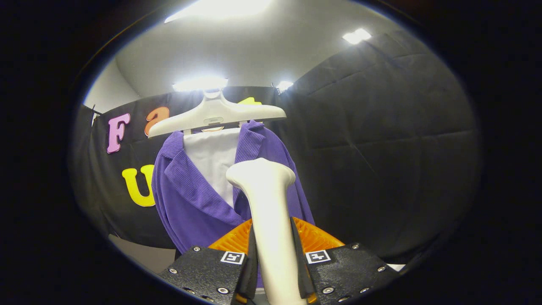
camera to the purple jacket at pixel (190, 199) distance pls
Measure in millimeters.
229 mm

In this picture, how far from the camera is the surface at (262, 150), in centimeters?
30.6 cm

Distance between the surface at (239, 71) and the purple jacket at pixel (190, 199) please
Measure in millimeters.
2584 mm

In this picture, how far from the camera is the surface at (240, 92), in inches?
40.9 in

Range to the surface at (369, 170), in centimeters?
50.3 cm

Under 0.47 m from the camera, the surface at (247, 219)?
yes

